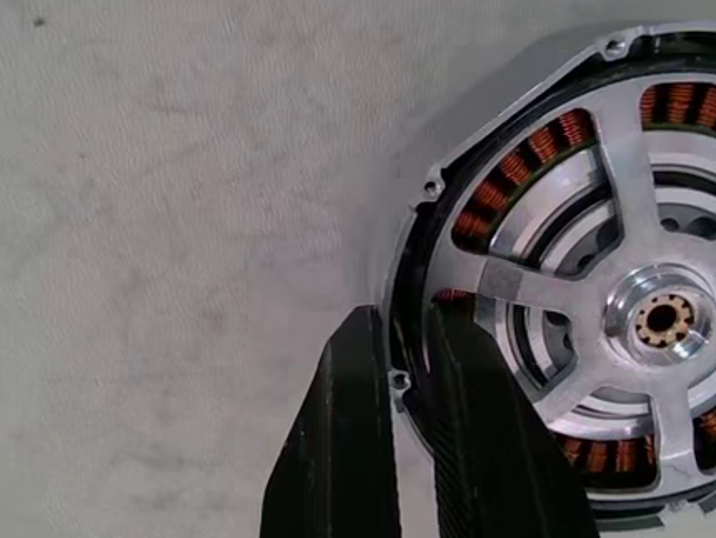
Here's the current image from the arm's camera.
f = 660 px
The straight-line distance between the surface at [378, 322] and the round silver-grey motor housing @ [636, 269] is 4.1 cm.
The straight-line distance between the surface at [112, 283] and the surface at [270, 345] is 3.5 cm.
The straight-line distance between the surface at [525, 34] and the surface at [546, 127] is 3.8 cm.
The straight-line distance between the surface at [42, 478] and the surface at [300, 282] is 7.0 cm.
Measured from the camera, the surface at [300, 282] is 13.6 cm away.
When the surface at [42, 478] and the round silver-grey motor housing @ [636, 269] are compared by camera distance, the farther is the surface at [42, 478].
